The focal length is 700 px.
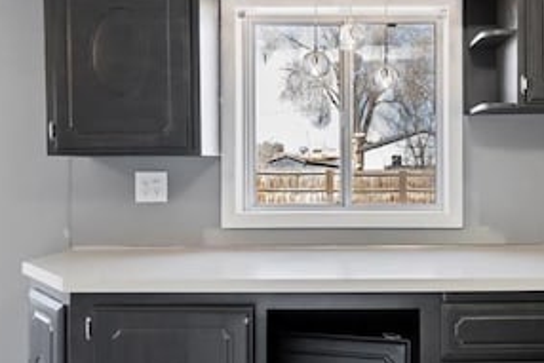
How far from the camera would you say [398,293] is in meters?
2.10

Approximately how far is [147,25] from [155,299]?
965 millimetres

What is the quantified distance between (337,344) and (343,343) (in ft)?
0.07

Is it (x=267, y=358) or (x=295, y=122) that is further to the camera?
(x=295, y=122)

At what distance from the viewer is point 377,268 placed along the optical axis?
226cm

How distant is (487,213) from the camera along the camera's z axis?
2785 millimetres

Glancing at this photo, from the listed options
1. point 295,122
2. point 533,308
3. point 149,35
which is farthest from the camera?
point 295,122

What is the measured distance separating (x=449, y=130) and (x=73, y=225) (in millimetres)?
1579

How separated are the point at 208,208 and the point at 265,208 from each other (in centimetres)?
23

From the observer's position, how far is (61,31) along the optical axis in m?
2.57

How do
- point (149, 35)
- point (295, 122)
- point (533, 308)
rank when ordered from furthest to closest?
point (295, 122), point (149, 35), point (533, 308)

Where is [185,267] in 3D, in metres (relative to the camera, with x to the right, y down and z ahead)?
(-0.28, 0.28, 2.41)

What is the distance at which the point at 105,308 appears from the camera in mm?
2218

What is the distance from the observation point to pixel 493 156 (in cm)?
278

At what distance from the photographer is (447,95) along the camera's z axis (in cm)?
282

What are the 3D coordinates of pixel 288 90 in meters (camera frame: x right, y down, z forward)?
(0.08, -0.39, 2.98)

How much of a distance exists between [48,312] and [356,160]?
4.32 ft

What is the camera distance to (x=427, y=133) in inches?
114

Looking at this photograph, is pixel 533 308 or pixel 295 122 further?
pixel 295 122

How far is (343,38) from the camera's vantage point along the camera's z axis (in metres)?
2.55

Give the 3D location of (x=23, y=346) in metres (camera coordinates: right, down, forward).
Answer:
(-1.00, 0.68, 3.06)

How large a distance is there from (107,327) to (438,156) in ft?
4.75

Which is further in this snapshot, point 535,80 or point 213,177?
point 213,177
